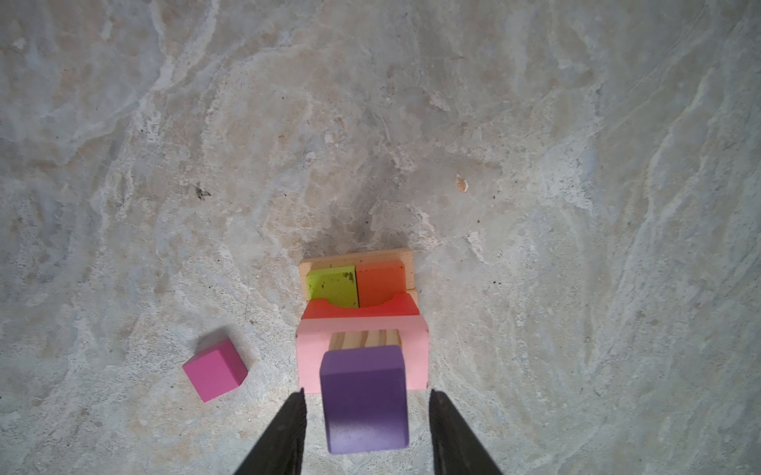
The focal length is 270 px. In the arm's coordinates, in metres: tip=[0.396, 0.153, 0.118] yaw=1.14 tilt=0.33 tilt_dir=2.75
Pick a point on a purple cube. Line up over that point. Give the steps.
Purple cube: pixel (365, 414)
Going straight down, the gripper lands at: (364, 408)
Offset right in the picture ≈ 0.000 m
Offset up in the picture ≈ -0.001 m
Picture right, in the arm's axes = (cos(yaw), sin(yaw)) = (cos(1.14), sin(1.14)) = (0.418, 0.909)
Picture up, in the arm's axes = (-sin(yaw), cos(yaw)) = (-0.909, 0.418)
Move = offset right · picture right + offset up · picture up = 0.000 · (0.418, 0.909) + (-0.001) · (-0.909, 0.418) = (0.001, 0.000) m
Target = tip + move = (0.396, 0.153) + (0.001, 0.000) = (0.397, 0.153) m
Distance to move = √(0.001² + 0.000²) = 0.001 m
Lined up before moving (within 0.02 m)? 0.001 < 0.02, so yes
